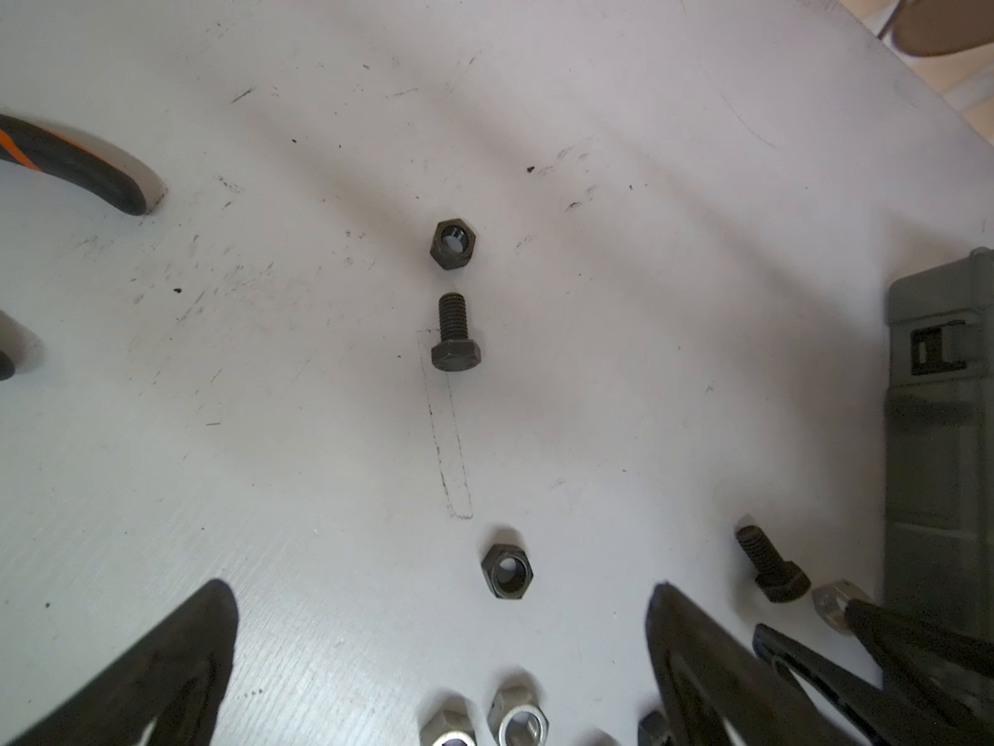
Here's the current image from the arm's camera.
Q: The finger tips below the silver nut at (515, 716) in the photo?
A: no
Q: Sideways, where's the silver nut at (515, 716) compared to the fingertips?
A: right by 3.4 cm
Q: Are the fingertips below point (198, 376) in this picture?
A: yes
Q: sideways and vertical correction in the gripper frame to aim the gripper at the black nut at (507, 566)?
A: right by 3.3 cm, down by 8.0 cm
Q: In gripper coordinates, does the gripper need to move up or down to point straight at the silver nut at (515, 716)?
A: down
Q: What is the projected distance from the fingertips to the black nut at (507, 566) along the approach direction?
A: around 7.8 cm
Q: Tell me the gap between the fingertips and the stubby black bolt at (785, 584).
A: around 22.4 cm
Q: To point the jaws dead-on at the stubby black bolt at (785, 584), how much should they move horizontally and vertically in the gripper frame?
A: right by 18.1 cm, down by 10.2 cm
